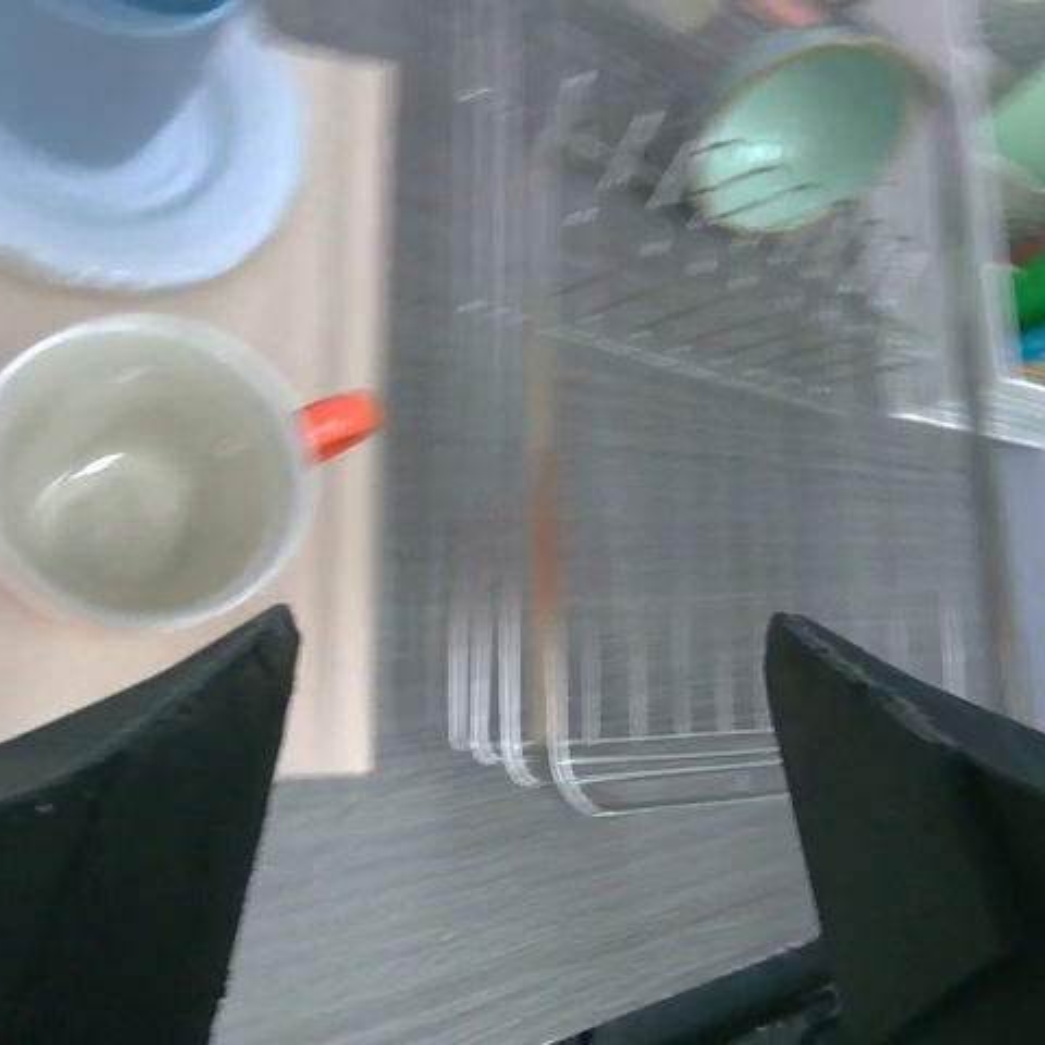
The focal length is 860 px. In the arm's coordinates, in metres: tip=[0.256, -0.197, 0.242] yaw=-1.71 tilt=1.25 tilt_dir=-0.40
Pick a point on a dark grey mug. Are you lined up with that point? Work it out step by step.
Dark grey mug: at (85, 77)
Going straight down, the gripper lands at: (180, 708)
Gap right in the picture ≈ -0.073 m
Gap up in the picture ≈ 0.169 m
Picture right, in the arm's axes = (cos(yaw), sin(yaw)) = (cos(-1.71), sin(-1.71)) = (-0.139, -0.990)
Picture up, in the arm's axes = (-sin(yaw), cos(yaw)) = (0.990, -0.139)
Move = gap right × picture right + gap up × picture up = -0.073 × (-0.139, -0.990) + 0.169 × (0.990, -0.139) = (0.177, 0.049) m
New position = tip + move = (0.256, -0.197) + (0.177, 0.049) = (0.433, -0.148) m
Length of the move = √(0.177² + 0.049²) = 0.184 m
Lined up (within 0.02 m)? 0.184 ≥ 0.02, so no
